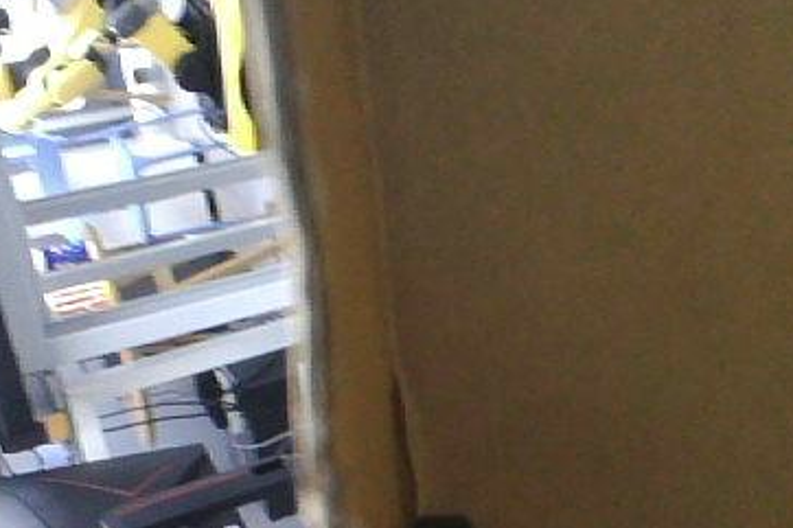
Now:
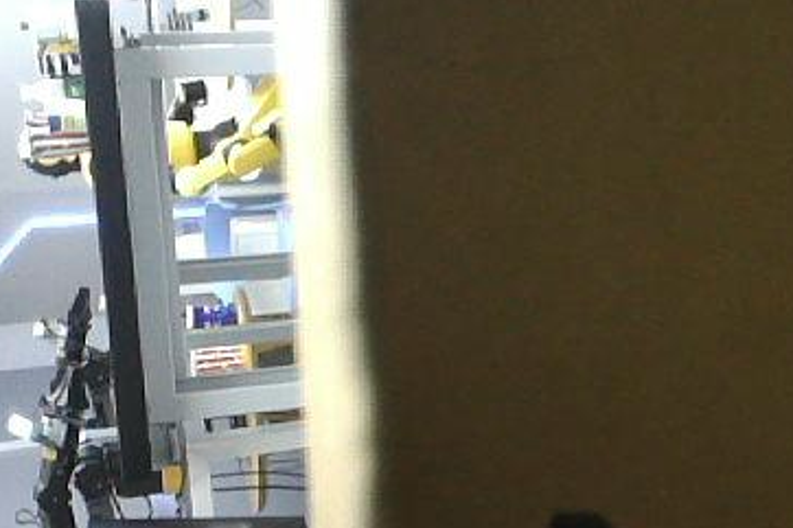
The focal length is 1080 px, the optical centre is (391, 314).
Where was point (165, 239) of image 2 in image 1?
[1, 181]
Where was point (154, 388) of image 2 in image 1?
[21, 338]
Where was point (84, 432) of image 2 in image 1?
out of view
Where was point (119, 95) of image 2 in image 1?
out of view
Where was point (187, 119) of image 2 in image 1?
out of view
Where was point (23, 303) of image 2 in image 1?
out of view
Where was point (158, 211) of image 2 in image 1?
out of view
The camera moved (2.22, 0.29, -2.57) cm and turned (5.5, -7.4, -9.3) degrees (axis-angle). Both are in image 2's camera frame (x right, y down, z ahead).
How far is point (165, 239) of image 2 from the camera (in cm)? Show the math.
In image 1: (1, 181)
Lens distortion: small
With the camera's turn undone = (1, 181) rotated by (-5.5, 7.4, 9.3) degrees = (172, 240)
Shift in x = 172 − 165 = 7 px, too small to triangulate
Estimated depth ≈ 185.6 cm
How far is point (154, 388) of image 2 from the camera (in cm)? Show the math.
In image 1: (21, 338)
Lens distortion: small
With the camera's turn undone = (21, 338) rotated by (-5.5, 7.4, 9.3) degrees = (162, 392)
Shift in x = 162 − 154 = 8 px, too small to triangulate
Estimated depth ≈ 197.4 cm
